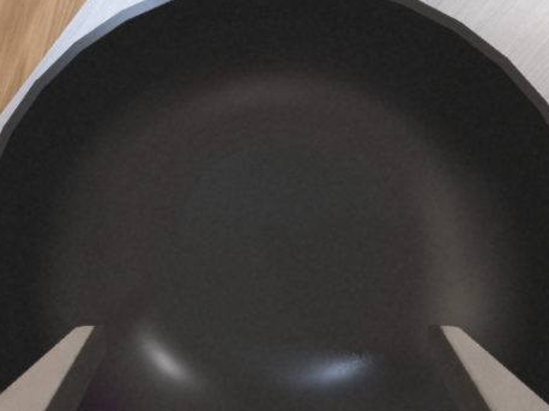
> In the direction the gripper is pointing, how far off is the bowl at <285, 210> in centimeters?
12
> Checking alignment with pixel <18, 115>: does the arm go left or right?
left
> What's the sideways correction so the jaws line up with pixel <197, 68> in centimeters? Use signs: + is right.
-2
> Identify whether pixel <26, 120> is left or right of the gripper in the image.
left
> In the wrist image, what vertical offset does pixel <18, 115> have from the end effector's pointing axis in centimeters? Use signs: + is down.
-3
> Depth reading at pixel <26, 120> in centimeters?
19
